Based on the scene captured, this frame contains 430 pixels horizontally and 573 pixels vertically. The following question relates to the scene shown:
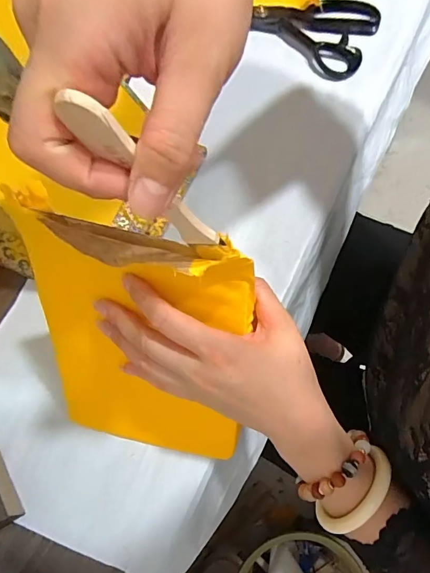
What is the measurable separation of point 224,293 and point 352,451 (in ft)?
0.483

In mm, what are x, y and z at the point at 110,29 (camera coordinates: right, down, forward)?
(-30, -78, 171)

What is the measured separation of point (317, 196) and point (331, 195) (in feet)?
0.053

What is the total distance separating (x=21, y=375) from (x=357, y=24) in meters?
0.533

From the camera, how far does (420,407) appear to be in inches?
9.42

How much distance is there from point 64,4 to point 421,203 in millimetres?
1299

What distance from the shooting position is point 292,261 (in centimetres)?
44.3

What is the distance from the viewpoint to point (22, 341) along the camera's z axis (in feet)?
1.475

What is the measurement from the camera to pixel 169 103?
0.179 meters

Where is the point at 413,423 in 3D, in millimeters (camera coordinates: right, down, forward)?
(133, 91, 243)

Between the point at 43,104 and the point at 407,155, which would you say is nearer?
the point at 43,104

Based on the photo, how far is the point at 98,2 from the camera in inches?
6.69

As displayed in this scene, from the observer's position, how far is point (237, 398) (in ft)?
0.896

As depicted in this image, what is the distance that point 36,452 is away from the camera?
0.396 metres

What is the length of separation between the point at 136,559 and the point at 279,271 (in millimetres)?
311

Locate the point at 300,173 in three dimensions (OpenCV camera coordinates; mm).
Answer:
(101, -112, 491)

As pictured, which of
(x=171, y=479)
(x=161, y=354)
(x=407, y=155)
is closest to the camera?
(x=161, y=354)

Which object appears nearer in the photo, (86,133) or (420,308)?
(86,133)

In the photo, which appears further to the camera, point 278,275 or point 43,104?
point 278,275

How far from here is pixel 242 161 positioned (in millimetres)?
497

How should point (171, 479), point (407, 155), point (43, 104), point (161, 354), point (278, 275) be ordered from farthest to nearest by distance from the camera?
point (407, 155) → point (278, 275) → point (171, 479) → point (161, 354) → point (43, 104)

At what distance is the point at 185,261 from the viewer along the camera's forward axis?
0.858 feet

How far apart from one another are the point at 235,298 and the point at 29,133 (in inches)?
5.72
